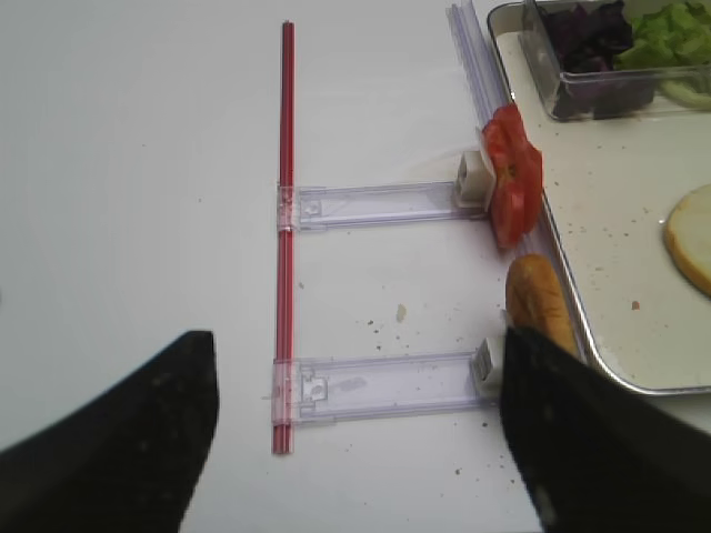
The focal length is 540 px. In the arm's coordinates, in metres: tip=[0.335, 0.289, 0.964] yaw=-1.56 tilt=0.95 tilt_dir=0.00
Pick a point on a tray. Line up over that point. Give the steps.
Tray: at (616, 178)
Going straight down, the gripper lands at: (350, 504)
Error right in the image: about 0.201 m
Error up in the image: about 0.221 m
Image right, in the arm's axes = (cos(yaw), sin(yaw)) = (cos(-1.56), sin(-1.56)) = (0.011, -1.000)
Image up, in the arm's axes = (-sin(yaw), cos(yaw)) = (1.000, 0.011)
Move = error right * image right + error up * image up = 0.201 * (0.011, -1.000) + 0.221 * (1.000, 0.011) = (0.223, -0.199) m
Goal = tip + move = (0.335, 0.289) + (0.223, -0.199) = (0.558, 0.090) m
Length of the move = sqrt(0.223^2 + (-0.199)^2) = 0.299 m
Lined up before moving (within 0.02 m)? 0.299 >= 0.02, so no
